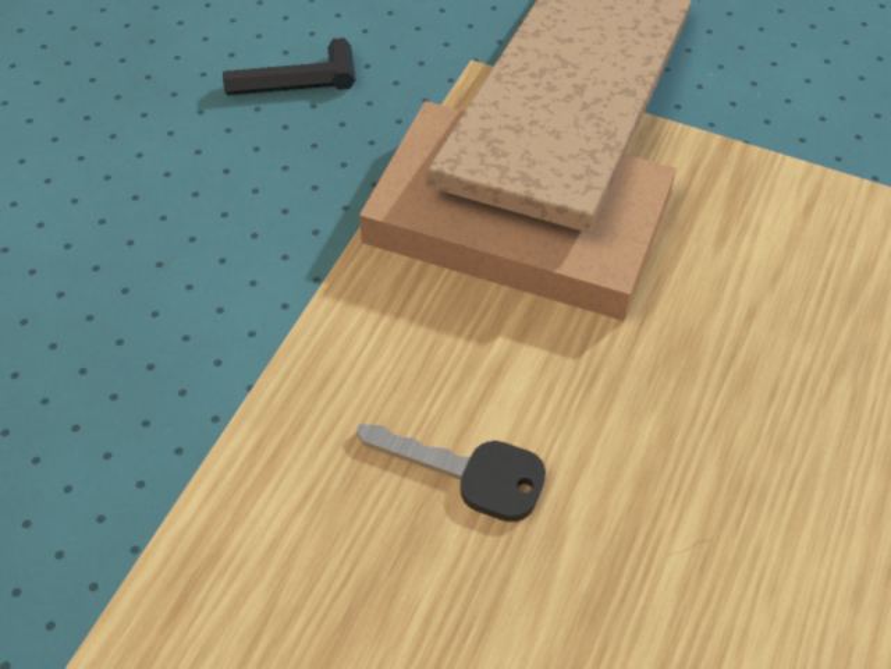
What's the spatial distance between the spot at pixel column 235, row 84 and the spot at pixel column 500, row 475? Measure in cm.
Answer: 15.8 centimetres
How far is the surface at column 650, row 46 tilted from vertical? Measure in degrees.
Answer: 82°
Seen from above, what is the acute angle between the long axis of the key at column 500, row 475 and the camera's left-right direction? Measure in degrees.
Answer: 22°
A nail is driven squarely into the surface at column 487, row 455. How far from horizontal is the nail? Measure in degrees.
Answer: 90°
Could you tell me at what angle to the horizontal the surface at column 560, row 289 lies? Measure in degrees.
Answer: 90°
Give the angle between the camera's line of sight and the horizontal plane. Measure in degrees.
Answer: 53°
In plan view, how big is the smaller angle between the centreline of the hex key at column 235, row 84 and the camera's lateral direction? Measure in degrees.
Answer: 8°
